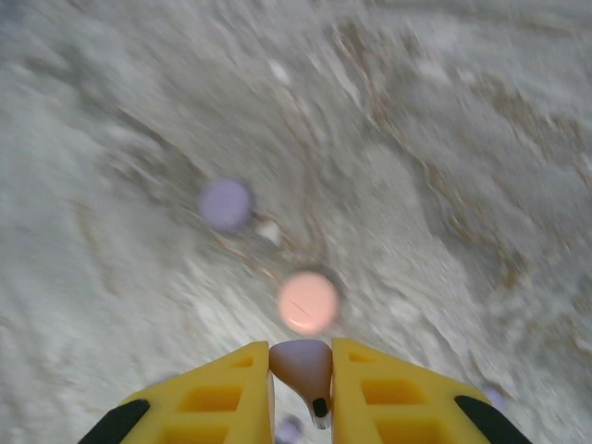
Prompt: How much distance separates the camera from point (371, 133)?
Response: 13.4 inches.

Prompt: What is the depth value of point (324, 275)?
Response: 12.2 inches.

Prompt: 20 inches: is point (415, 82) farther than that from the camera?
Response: No.

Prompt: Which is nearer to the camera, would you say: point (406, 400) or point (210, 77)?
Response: Point (406, 400).

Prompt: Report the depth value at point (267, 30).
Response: 16.1 inches.

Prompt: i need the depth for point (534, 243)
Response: 11.0 inches.

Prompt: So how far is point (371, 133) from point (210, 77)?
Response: 7.7 inches.

